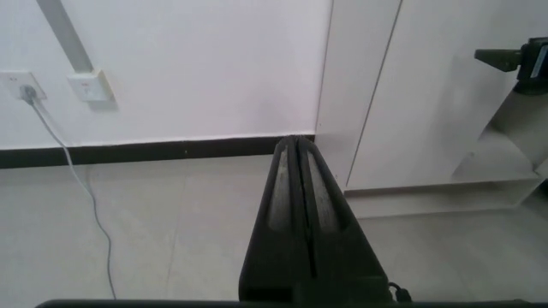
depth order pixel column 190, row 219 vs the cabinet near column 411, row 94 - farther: Pixel column 190, row 219
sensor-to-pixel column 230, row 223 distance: 597 millimeters
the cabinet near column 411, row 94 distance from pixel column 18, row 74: 694 millimeters
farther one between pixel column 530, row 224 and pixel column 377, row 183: Pixel column 530, row 224
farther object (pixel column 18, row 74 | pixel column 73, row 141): Pixel column 73, row 141
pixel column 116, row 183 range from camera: 653 millimeters
